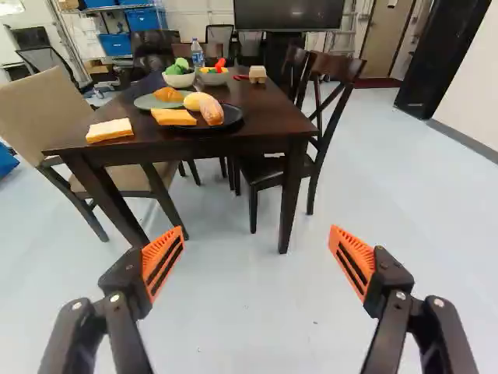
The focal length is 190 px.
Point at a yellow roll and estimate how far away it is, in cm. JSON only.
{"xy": [194, 100], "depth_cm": 64.2}
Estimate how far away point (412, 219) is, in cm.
122.2
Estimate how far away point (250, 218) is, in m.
1.07
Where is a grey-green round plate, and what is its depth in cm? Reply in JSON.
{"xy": [149, 102], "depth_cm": 74.7}
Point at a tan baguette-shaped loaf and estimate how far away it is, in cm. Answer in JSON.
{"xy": [210, 110], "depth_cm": 55.7}
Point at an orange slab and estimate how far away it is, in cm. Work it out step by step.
Pixel: (173, 117)
Opposite edges: (152, 116), (193, 118)
Apparent size = √((193 − 152)² + (118 − 116)²) = 41 px
Physical size ≈ 11.8 cm
Distance from the camera = focal length × physical size / apparent size = 190 × 11.8 / 41 = 54.7 cm
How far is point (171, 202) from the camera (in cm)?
90.8
